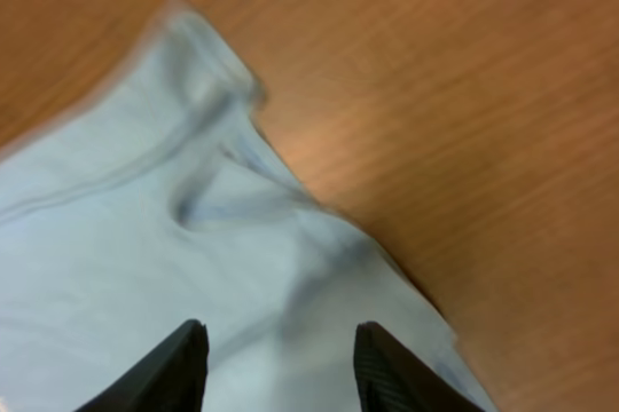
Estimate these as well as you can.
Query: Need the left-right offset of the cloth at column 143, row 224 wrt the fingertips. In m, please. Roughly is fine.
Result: 0.08 meters to the left
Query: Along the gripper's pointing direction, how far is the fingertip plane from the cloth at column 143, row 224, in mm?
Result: about 114 millimeters
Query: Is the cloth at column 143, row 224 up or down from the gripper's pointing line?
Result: down
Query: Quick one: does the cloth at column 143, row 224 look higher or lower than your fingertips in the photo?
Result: higher
